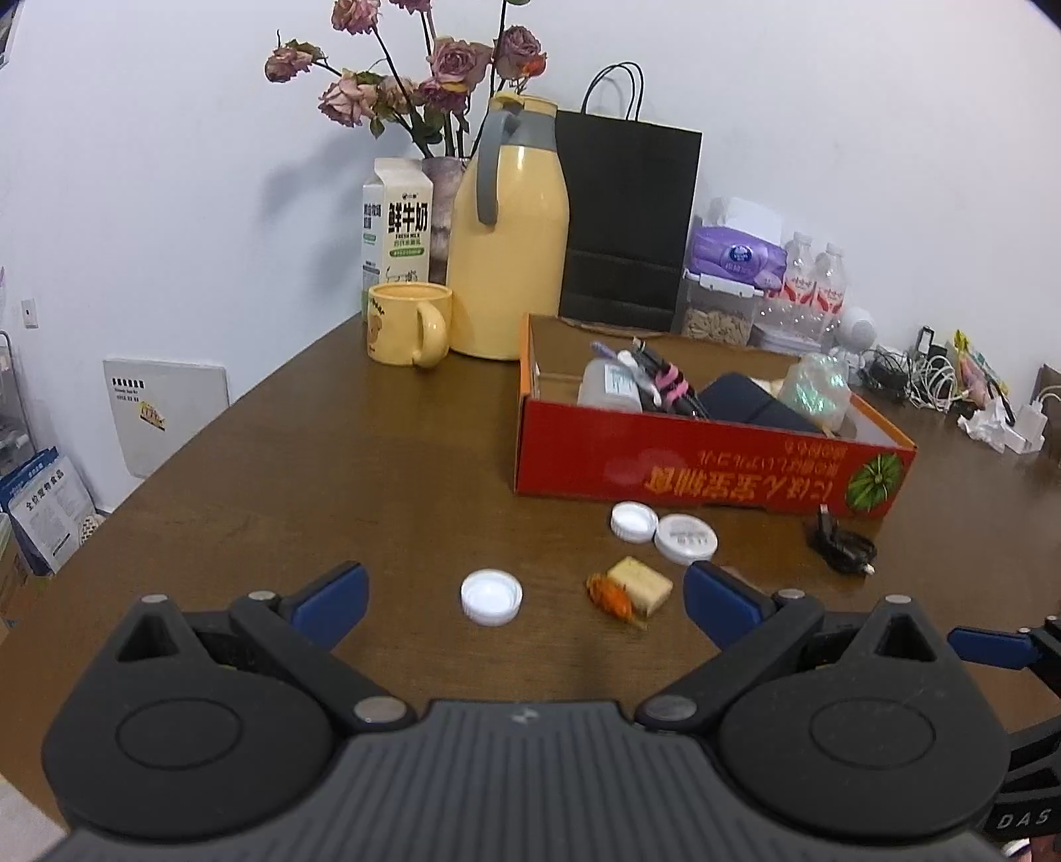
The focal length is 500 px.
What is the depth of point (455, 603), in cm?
24.0
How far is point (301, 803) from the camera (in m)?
0.039
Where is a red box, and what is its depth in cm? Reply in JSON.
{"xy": [703, 465], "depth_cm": 31.4}
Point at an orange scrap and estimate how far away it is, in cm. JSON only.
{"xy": [613, 597], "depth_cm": 24.1}
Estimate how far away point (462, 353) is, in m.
0.566
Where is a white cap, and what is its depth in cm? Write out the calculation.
Location: (492, 597)
Opposite edges: (459, 598), (522, 598)
Apparent size = 522 - 459 = 63 px
Real size: about 3.1 cm
Distance from the camera = focal length * real size / apparent size = 500 * 3.1 / 63 = 24.6 cm
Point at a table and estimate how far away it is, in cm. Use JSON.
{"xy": [278, 465], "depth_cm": 33.0}
